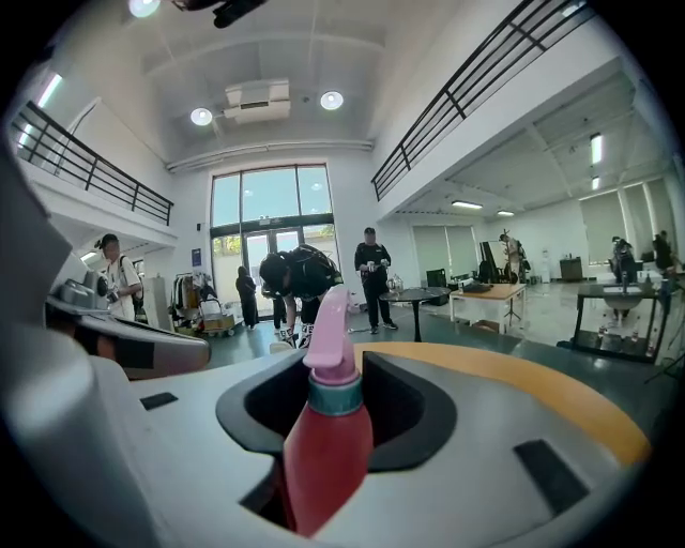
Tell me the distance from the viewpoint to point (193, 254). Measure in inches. 109.2 in
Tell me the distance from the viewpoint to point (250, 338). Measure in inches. 96.0 in
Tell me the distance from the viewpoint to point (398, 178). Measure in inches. 107.2 in
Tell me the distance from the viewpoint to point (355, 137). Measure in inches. 131.0 in
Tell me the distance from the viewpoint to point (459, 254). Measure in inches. 167.1 in
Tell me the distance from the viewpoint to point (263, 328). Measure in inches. 115.6 in
